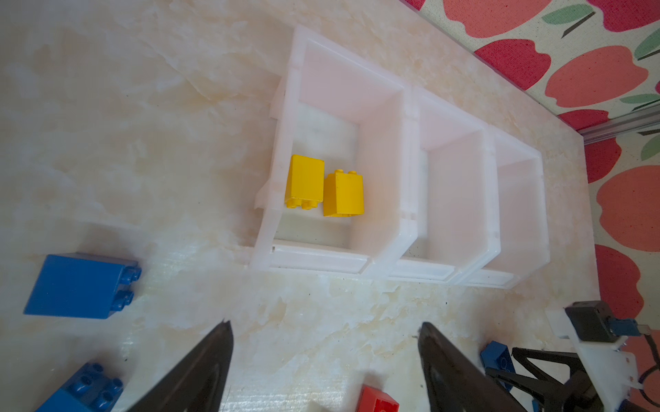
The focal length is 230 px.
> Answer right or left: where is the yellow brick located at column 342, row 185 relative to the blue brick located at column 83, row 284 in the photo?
Right.
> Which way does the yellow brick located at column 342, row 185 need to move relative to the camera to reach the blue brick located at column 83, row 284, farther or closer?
Closer.
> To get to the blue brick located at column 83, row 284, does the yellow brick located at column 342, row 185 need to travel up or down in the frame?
Down.
